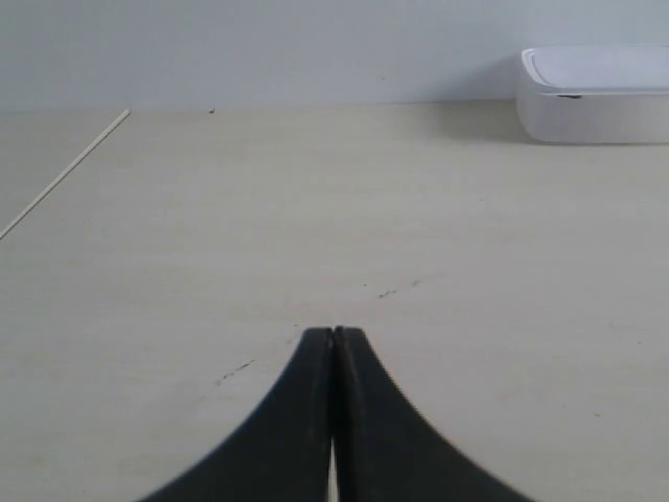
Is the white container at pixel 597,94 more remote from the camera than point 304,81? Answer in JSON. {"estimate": false}
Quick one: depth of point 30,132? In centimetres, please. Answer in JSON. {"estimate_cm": 67.0}
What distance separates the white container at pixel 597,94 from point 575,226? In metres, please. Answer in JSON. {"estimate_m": 0.153}
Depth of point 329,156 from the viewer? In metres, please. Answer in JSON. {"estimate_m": 0.560}
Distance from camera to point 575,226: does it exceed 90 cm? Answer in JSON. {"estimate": false}
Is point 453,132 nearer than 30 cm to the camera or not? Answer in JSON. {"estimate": false}
